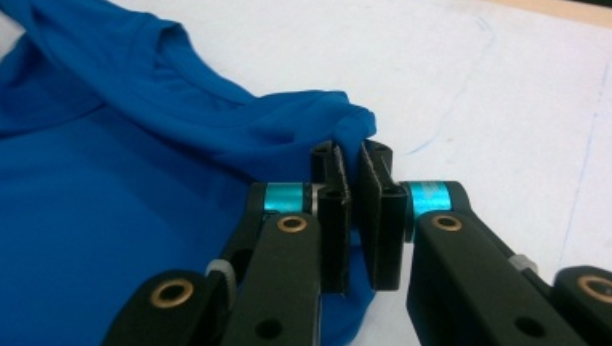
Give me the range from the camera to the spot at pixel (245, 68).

24.5cm

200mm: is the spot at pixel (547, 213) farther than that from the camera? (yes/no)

No

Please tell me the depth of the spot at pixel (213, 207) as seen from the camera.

16.5cm

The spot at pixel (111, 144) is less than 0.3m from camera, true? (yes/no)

Yes

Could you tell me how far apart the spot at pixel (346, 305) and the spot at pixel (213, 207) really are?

7.8cm

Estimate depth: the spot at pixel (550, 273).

14.1cm

